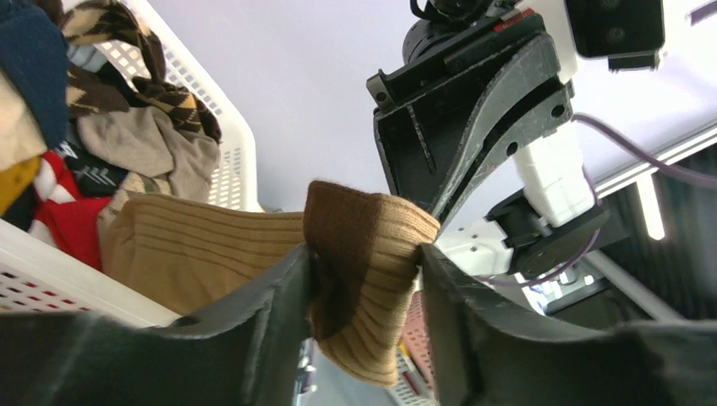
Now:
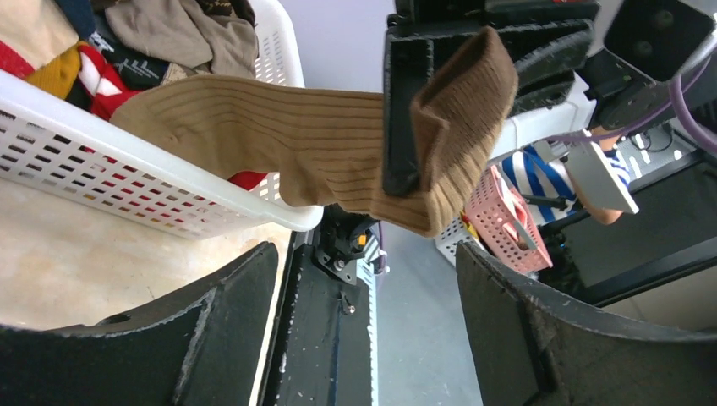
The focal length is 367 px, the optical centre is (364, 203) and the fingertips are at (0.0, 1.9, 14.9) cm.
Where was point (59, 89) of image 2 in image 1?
[9, 193]
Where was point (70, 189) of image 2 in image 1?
out of view
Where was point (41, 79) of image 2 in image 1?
out of view
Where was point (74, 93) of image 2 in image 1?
[23, 198]
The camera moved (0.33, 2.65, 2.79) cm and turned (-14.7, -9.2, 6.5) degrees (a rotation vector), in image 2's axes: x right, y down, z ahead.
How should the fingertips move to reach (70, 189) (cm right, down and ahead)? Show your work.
Same point in image 1: out of view, so can't triangulate
Estimated depth ≈ 21.7 cm
Right of the camera ≈ -17.7 cm
Down from the camera ≈ -0.8 cm
Offset = (right, down, depth) - fingertips = (-17.7, -0.8, 21.7) - (0.0, 1.9, 14.9) = (-17.7, -2.7, 6.8) cm
Would the fingertips close on that exact spot? no
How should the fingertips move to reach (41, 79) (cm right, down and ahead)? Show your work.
Same point in image 1: out of view, so can't triangulate
Estimated depth ≈ 21.7 cm
Right of the camera ≈ -19.4 cm
Down from the camera ≈ -7.4 cm
Offset = (right, down, depth) - fingertips = (-19.4, -7.4, 21.7) - (0.0, 1.9, 14.9) = (-19.4, -9.3, 6.8) cm
Would the fingertips close on that exact spot? no
